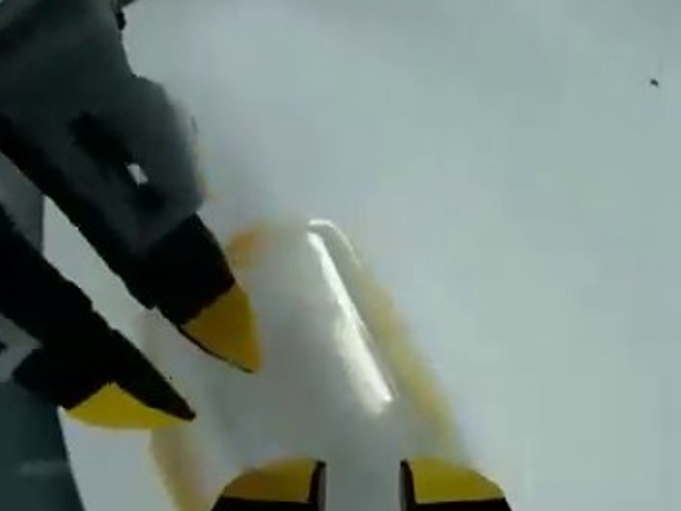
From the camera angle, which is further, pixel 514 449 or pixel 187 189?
pixel 514 449

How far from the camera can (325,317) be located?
0.23 m

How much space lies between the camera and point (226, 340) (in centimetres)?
11.3

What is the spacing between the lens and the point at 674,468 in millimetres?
159

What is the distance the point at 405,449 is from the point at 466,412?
0.04 m

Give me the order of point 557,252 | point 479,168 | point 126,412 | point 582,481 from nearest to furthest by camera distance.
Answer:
1. point 126,412
2. point 582,481
3. point 557,252
4. point 479,168

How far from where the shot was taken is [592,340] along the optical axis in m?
0.20

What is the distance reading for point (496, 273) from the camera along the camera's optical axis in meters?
0.23

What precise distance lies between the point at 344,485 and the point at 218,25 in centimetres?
44.1

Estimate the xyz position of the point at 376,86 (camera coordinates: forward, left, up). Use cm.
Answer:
(30.3, -2.8, 13.5)

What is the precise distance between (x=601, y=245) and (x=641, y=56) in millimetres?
254

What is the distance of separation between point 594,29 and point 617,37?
27mm

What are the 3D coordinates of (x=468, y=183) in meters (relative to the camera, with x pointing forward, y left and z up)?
(0.256, -0.084, 0.048)

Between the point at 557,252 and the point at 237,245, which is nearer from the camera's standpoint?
the point at 557,252

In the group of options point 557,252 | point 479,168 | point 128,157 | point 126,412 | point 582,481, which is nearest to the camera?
point 128,157

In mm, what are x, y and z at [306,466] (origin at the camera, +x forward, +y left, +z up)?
(94, 9, -54)

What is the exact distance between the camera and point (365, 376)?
21.7 centimetres

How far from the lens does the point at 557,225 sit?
236mm

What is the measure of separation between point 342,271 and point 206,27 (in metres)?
0.33

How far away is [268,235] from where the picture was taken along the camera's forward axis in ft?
0.86

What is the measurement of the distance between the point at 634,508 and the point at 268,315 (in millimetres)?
258

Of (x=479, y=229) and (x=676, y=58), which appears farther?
(x=676, y=58)

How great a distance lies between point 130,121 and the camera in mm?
66
